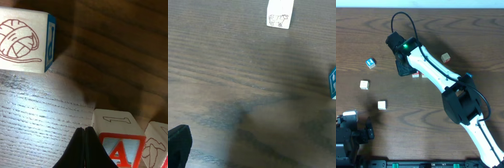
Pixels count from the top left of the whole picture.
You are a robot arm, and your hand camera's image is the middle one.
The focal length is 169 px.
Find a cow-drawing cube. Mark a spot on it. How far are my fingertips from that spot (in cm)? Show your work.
Where the fingertips would meet: at (264, 134), depth ≈ 9.5 cm
Cow-drawing cube: at (281, 11), depth ≈ 20.2 cm
Ahead = object depth - fingertip depth = 20.2 - 9.5 = 10.7 cm
Right of the fingertips ≈ 1.8 cm
Down from the fingertips ≈ -11.0 cm
Straight-line distance = √(ahead² + right² + down²) = √(10.7² + 1.8² + (-11.0)²) = 15.5 cm
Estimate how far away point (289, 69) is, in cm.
19.9
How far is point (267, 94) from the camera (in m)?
0.185
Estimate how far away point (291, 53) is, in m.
0.209
